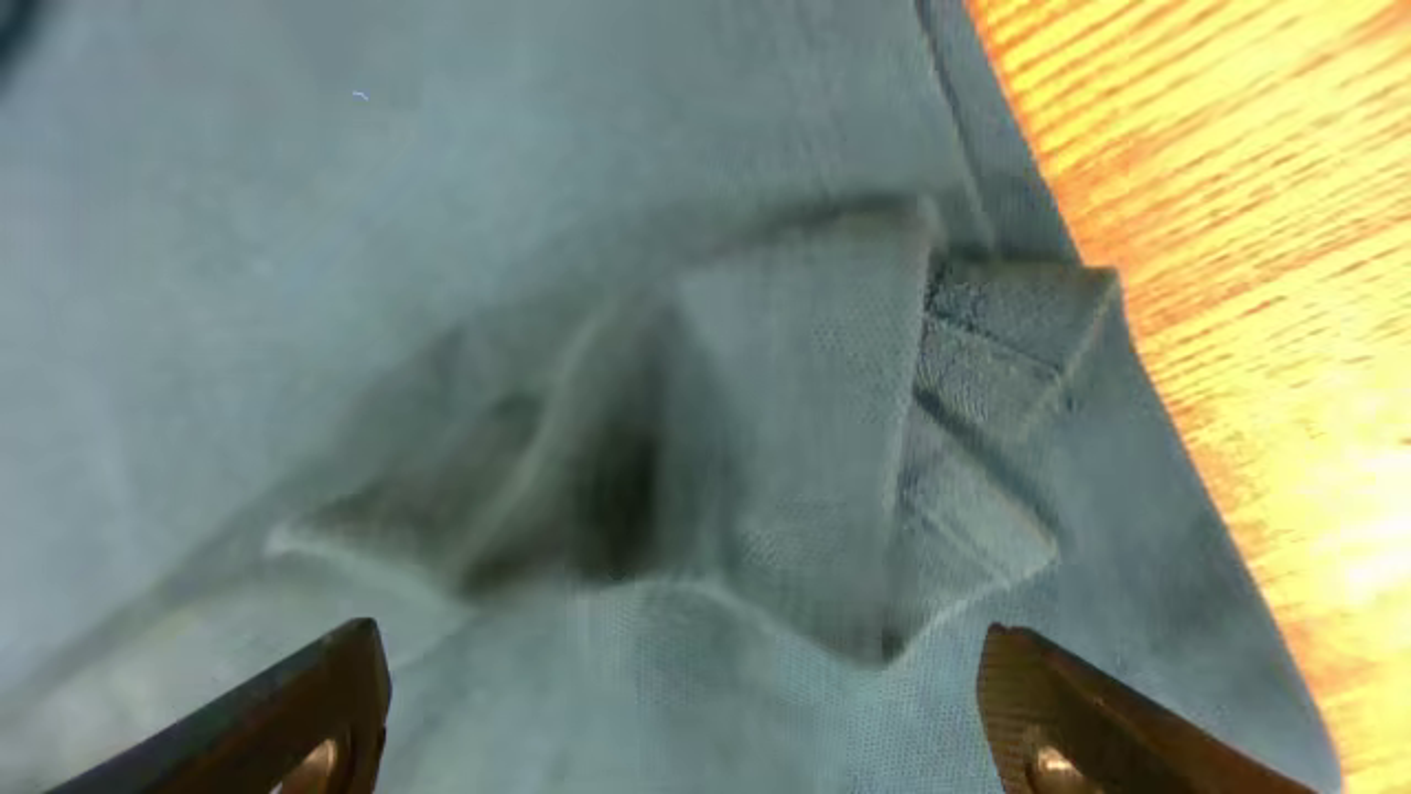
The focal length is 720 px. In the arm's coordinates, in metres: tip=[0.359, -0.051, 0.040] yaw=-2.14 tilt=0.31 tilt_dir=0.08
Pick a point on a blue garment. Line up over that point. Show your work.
Blue garment: at (545, 351)
Where the gripper would land: (742, 537)
Offset right in the image ≈ -0.040 m
Offset up in the image ≈ 0.034 m
Image right, in the arm's axes = (cos(yaw), sin(yaw)) = (cos(-2.14), sin(-2.14)) = (-0.539, -0.842)
Image up, in the arm's axes = (-sin(yaw), cos(yaw)) = (0.842, -0.539)
Move = offset right × image right + offset up × image up = -0.040 × (-0.539, -0.842) + 0.034 × (0.842, -0.539) = (0.050, 0.015) m
Target = tip + move = (0.359, -0.051) + (0.050, 0.015) = (0.409, -0.036) m
Length of the move = √(0.050² + 0.015²) = 0.052 m
Lined up before the move (within 0.02 m)? 0.052 ≥ 0.02, so no
